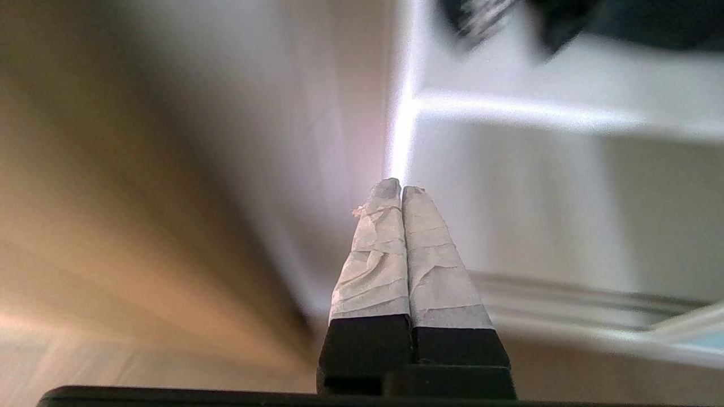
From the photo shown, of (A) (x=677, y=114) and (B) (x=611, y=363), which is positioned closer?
(A) (x=677, y=114)

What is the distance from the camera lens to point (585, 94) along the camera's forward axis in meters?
0.41

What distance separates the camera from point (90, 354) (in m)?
0.76

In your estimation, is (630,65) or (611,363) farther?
(611,363)

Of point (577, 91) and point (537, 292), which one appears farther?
point (537, 292)

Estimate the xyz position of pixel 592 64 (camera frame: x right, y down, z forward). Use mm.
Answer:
(264, -165, 431)

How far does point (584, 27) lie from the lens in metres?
0.43

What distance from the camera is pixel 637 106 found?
1.311 feet

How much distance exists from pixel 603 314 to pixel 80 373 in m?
1.06

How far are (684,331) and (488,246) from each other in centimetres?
40.0

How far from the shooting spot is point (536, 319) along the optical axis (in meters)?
0.75

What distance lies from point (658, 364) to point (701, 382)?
0.08m

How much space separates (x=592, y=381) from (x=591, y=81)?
2.093ft

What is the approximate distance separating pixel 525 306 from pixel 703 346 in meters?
0.33

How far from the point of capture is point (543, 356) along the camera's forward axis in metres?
0.78

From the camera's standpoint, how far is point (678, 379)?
2.498 ft

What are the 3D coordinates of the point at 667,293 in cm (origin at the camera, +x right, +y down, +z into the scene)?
(63.1, 17.9, 77.5)

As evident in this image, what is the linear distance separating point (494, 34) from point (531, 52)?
1.93 inches

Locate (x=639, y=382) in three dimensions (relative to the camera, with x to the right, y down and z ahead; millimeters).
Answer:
(560, 358, 758)

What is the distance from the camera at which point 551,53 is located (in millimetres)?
432

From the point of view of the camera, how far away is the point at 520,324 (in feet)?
2.46
